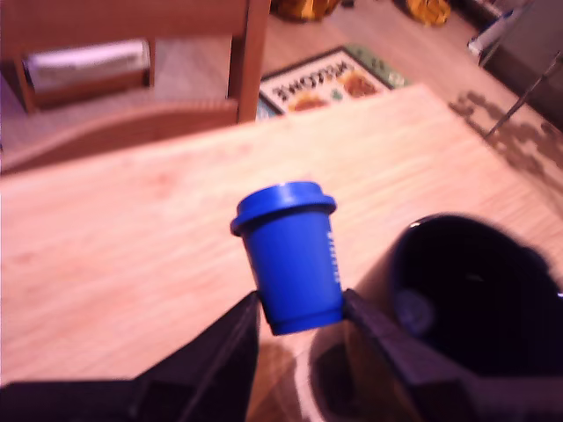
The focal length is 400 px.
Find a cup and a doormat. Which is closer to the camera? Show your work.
Cup: at (282, 223), depth: about 11.7 cm
Doormat: at (345, 74), depth: about 172.2 cm
Depths: 11.7 < 172.2
Closer: cup
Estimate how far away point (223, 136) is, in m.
0.296
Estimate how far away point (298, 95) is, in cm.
154.5
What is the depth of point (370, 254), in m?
0.269
